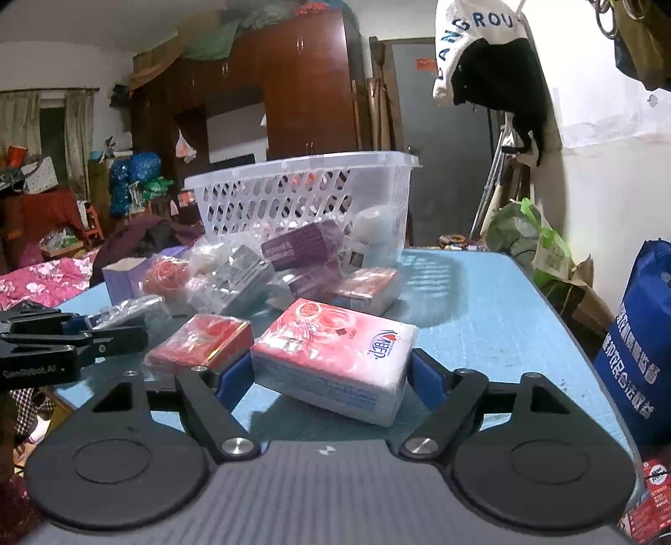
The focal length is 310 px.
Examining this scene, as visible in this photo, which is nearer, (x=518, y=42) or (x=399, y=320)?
(x=399, y=320)

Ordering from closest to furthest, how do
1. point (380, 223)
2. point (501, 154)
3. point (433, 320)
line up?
point (433, 320), point (380, 223), point (501, 154)

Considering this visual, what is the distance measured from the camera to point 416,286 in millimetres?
306

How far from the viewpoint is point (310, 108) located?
7.525 feet

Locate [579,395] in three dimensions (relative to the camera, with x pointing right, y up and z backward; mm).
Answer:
(144, -69, -130)

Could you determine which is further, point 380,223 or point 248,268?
point 380,223

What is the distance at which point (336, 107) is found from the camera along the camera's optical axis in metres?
2.236

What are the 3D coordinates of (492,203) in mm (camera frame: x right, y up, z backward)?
(917, 426, -1582)

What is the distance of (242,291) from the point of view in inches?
9.60

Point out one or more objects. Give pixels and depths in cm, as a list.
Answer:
- tissue pack (336, 356): 11.9 cm

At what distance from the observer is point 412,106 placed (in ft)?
7.622

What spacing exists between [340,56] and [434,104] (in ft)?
2.907

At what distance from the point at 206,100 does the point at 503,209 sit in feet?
9.588

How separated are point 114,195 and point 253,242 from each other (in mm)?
3439

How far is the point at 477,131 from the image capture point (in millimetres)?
2255

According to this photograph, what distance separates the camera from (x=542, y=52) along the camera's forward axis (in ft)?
2.530

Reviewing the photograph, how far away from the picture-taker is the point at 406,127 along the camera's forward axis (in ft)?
7.903

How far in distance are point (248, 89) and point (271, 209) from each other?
2.751m
